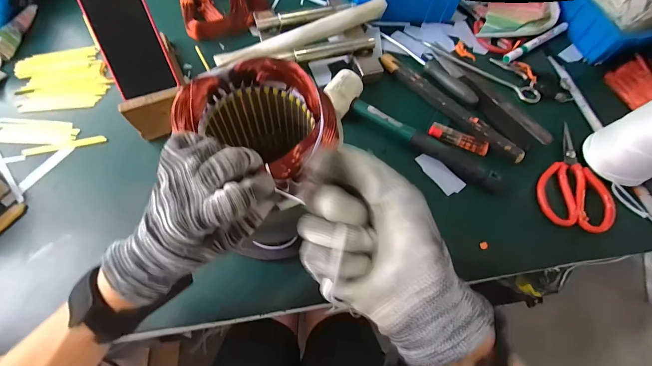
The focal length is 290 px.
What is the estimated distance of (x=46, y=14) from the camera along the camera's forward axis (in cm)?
55.6

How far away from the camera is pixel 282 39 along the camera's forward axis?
460mm

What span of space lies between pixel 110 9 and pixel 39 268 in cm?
45.6

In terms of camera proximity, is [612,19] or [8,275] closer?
[8,275]

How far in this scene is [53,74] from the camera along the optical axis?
0.480m

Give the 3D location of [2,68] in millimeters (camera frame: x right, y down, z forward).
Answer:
(-534, -189, 483)

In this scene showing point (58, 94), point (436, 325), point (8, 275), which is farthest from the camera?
point (58, 94)

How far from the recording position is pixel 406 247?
0.539 feet

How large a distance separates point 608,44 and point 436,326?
585 mm

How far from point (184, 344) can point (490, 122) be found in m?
1.053

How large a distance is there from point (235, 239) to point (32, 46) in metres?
0.614

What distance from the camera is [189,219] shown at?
7.48 inches

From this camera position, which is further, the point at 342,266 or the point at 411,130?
the point at 411,130

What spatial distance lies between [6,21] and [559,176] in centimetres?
93.8

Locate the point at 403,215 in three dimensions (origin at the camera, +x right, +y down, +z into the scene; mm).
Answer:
(44, 18, 166)

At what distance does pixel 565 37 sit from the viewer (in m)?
0.519

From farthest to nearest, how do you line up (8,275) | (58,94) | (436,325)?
(58,94), (8,275), (436,325)

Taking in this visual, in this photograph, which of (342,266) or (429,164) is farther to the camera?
(429,164)

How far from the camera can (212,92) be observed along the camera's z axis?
0.283 metres

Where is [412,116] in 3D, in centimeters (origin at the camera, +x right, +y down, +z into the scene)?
(13.2, -10.1, 44.8)

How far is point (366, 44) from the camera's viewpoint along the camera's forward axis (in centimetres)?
47.3

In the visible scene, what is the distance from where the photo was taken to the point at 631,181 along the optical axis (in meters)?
0.398

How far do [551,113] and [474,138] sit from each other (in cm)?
14.3
